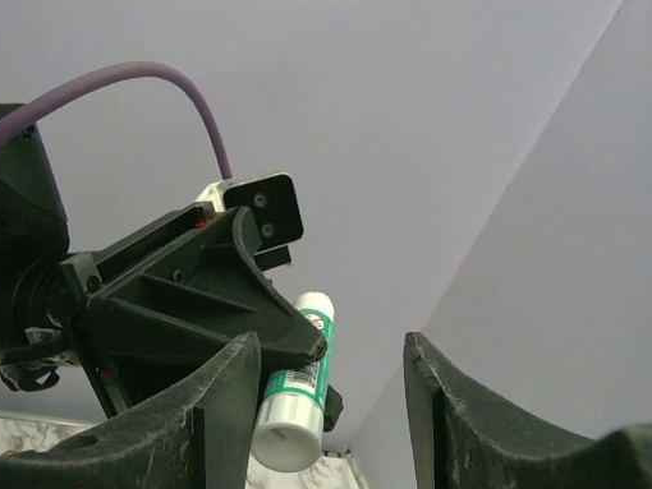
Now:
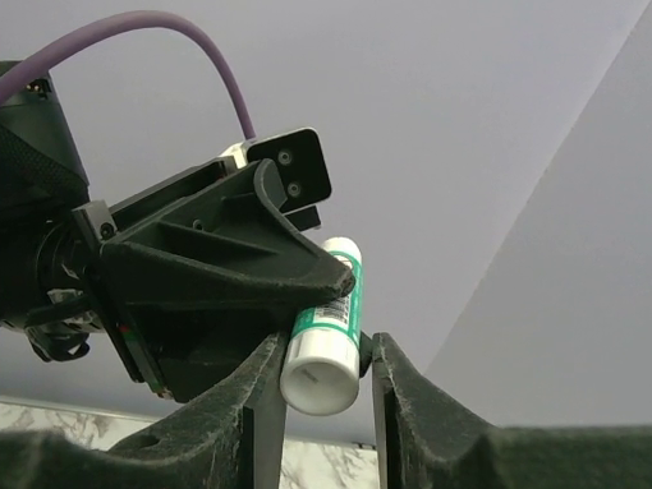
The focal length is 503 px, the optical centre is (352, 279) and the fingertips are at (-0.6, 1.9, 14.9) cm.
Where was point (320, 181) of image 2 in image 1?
[293, 223]
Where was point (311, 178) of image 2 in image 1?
[284, 219]
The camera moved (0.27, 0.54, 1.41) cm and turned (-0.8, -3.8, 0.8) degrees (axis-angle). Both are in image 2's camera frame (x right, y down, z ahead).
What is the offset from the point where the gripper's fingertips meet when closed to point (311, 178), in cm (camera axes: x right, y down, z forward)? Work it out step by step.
Same point in image 1: (284, 219)
Lens distortion: too large to triangulate
Depth by eye ≈ 27.8 cm
Right of the camera = (x − centre x) × depth / focal length = (311 − 352) × 27.8 / 503 = -2.3 cm
Down from the camera = (y − centre y) × depth / focal length = (178 − 279) × 27.8 / 503 = -5.6 cm
Offset = (right, down, depth) − fingertips = (-2.3, -5.6, 27.8) − (-0.6, 1.9, 14.9) = (-1.7, -7.5, 12.9) cm
Between the fingers? no
